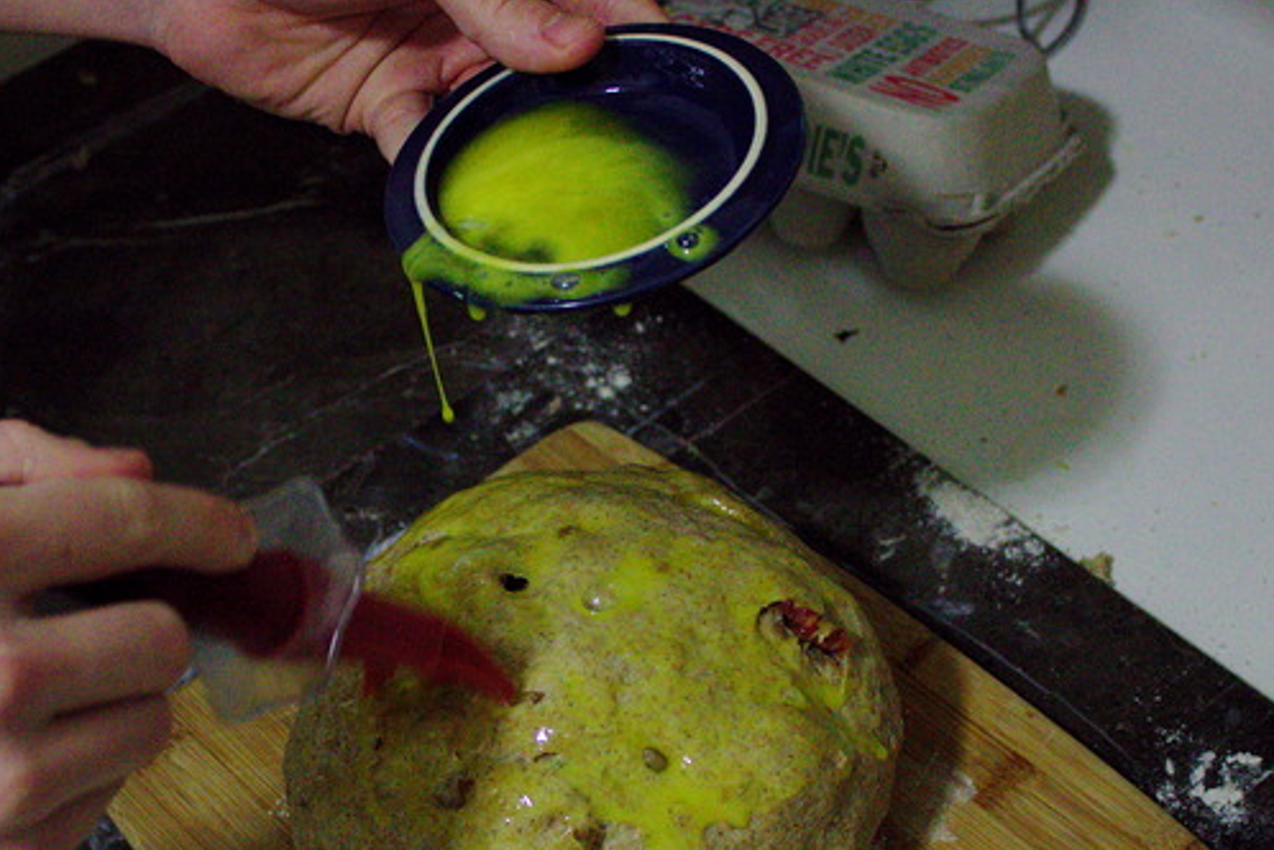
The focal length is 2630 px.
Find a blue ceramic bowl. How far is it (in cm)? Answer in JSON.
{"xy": [666, 111], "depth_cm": 92.7}
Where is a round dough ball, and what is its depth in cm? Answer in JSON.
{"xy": [599, 753], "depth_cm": 83.4}
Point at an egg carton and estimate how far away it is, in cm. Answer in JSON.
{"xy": [876, 101], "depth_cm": 103.3}
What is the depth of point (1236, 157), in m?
1.142
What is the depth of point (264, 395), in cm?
110.5
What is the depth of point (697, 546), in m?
0.878
